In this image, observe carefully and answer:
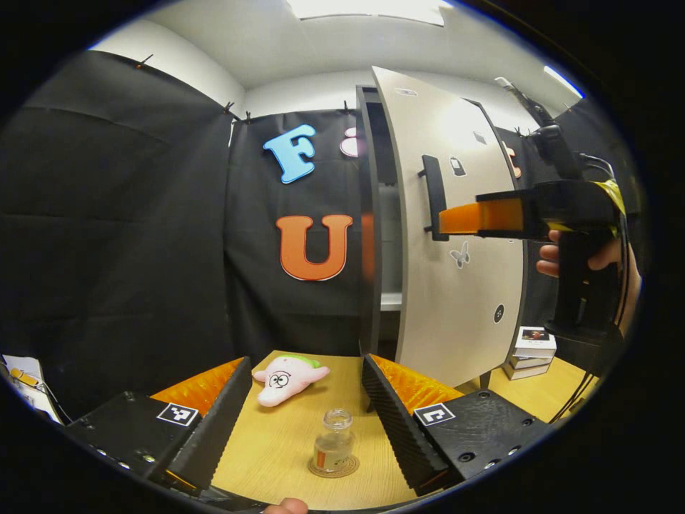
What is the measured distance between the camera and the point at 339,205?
89.6cm

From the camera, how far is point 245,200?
88.2cm

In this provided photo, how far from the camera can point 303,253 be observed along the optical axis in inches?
34.51

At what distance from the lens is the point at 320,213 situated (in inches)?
35.32

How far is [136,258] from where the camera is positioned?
0.51 meters

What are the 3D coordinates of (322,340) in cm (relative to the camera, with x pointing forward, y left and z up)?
(84.1, 7.0, -37.1)

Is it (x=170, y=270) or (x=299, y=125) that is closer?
(x=170, y=270)

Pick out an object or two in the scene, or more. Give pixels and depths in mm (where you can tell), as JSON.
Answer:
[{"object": "wooden table", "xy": [280, 442]}, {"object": "pink plush toy", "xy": [289, 377], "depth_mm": 497}, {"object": "cabinet", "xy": [369, 235]}, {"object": "dark vertical handle", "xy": [434, 196]}, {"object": "round coaster", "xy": [334, 469]}]

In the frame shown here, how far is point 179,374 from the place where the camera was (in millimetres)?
593

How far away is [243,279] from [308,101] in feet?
4.67

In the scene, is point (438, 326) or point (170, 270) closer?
point (438, 326)

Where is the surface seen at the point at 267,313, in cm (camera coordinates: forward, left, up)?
(86.9, 30.0, -26.2)

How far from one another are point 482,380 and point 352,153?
105.2 cm

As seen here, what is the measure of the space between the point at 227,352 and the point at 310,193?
33.70 inches

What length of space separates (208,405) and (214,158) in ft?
3.31

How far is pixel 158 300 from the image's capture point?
0.57 meters

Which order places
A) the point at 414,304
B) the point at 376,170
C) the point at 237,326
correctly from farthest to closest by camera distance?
1. the point at 237,326
2. the point at 376,170
3. the point at 414,304

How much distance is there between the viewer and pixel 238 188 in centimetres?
87.7
